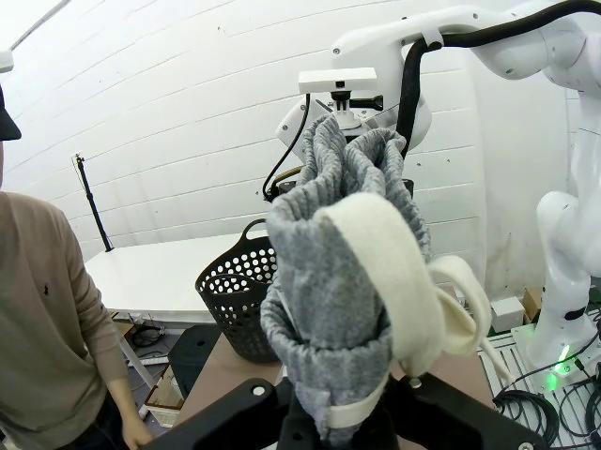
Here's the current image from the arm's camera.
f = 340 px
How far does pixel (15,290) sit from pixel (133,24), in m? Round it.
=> 1.78m
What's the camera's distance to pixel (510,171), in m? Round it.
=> I'd estimate 1.50m.
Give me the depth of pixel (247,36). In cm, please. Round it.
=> Looks like 152cm.
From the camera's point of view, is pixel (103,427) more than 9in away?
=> yes
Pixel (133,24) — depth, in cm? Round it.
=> The camera is 154cm from pixel (133,24).
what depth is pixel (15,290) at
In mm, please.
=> Maybe 409mm.
